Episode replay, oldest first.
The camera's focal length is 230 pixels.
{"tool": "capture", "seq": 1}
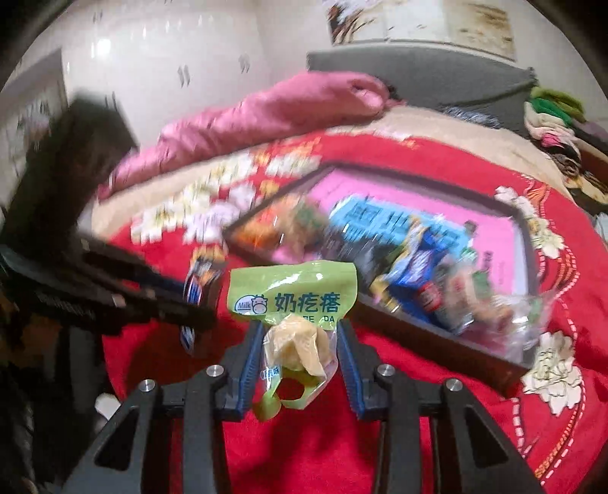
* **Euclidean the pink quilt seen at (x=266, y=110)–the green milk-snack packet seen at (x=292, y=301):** 76.6 centimetres
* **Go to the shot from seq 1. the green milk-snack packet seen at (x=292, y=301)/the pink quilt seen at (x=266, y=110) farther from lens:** the pink quilt
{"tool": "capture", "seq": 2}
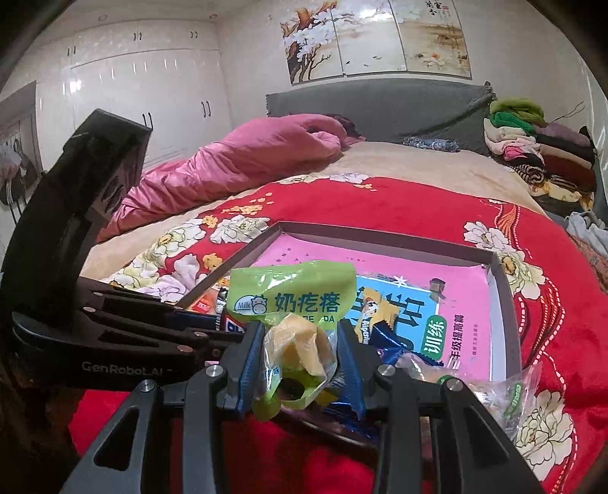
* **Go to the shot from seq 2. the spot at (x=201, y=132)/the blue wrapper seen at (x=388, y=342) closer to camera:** the blue wrapper seen at (x=388, y=342)
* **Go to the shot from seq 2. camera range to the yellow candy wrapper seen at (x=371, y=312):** 17.9 centimetres
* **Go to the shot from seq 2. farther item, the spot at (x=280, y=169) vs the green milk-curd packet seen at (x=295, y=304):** the spot at (x=280, y=169)
